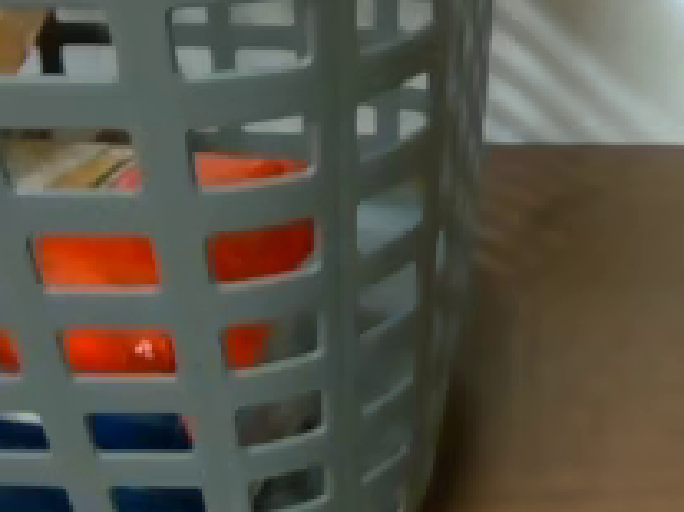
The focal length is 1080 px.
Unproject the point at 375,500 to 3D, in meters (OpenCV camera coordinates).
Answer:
(0.009, 0.063, 0.277)

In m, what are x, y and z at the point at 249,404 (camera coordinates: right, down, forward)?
(-0.019, 0.032, 0.240)

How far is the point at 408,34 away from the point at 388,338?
2.81 inches

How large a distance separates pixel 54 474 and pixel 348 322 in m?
0.078

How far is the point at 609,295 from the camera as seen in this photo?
467 mm

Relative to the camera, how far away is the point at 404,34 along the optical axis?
213 millimetres

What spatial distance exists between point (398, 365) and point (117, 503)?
0.241ft

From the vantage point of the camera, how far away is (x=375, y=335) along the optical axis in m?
0.245

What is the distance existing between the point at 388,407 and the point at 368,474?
0.020 m

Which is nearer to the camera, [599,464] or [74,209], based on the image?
[74,209]

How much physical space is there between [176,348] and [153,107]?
55 millimetres

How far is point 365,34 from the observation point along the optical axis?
0.755ft

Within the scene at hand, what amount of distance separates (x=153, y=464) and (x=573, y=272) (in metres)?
0.281

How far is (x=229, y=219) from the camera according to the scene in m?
0.213

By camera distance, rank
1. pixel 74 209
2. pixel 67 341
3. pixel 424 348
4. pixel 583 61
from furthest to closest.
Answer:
pixel 583 61 → pixel 424 348 → pixel 67 341 → pixel 74 209

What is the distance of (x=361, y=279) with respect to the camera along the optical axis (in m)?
0.231

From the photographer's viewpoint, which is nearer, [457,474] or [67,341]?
[67,341]

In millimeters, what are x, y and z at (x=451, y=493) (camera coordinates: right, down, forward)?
(38, 81, 363)

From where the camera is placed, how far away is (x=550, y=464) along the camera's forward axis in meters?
0.371

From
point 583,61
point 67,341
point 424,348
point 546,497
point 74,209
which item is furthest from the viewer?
point 583,61

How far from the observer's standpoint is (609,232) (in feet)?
1.697

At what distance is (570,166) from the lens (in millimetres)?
588
